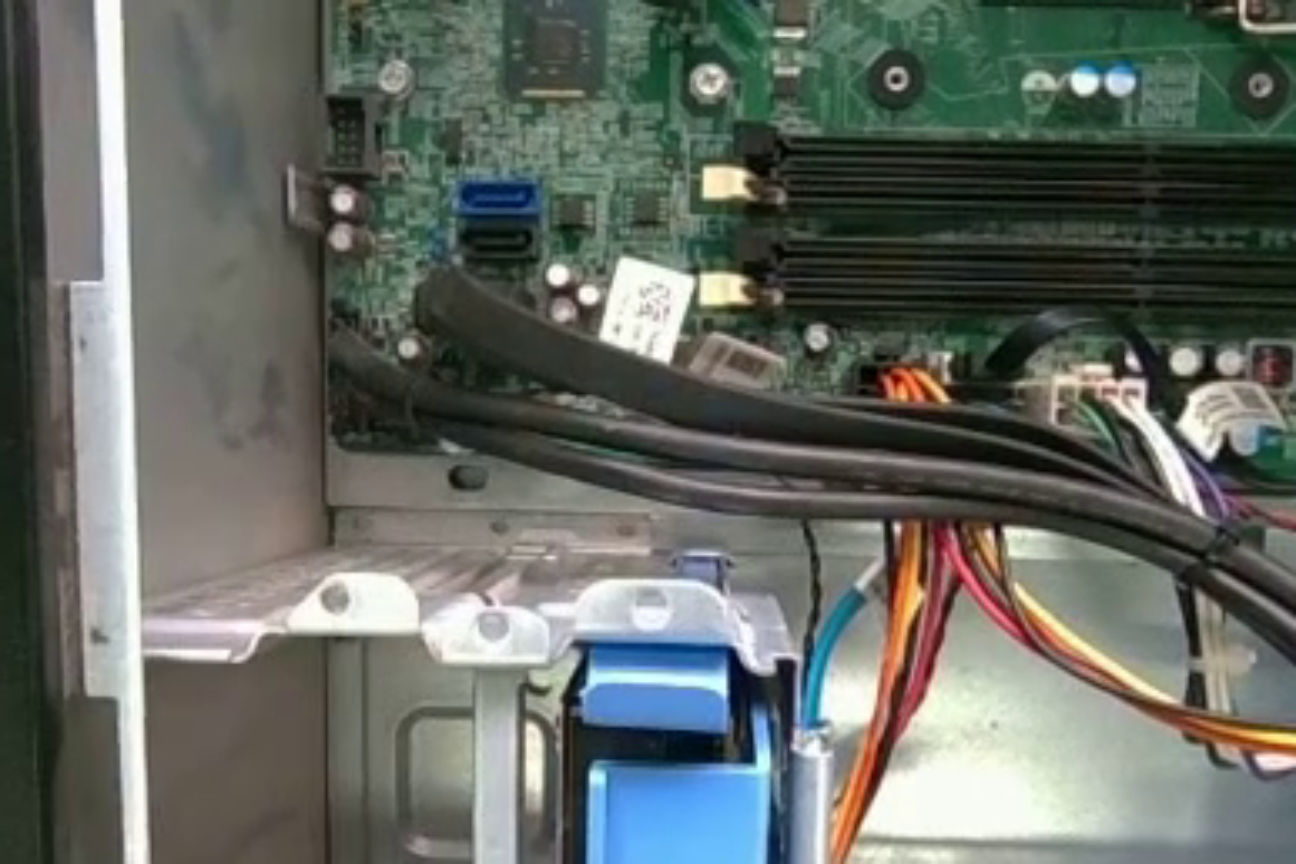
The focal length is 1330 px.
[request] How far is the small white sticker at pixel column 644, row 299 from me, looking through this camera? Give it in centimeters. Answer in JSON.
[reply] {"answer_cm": 21.7}
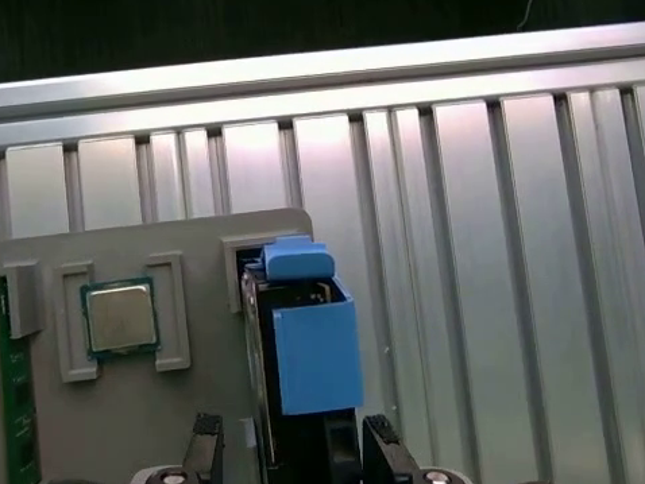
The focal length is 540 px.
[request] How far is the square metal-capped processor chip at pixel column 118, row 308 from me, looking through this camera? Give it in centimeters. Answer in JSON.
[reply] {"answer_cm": 26.6}
